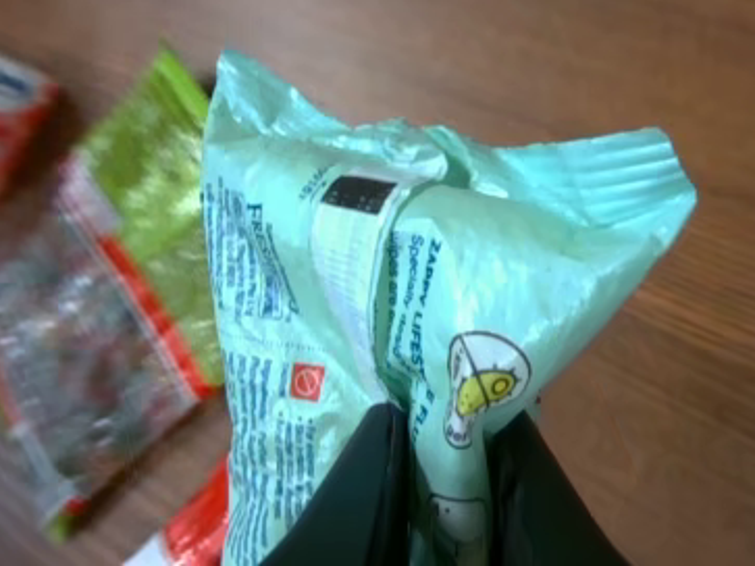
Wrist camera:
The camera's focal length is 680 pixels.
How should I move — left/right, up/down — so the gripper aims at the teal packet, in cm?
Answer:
0 left and 3 up
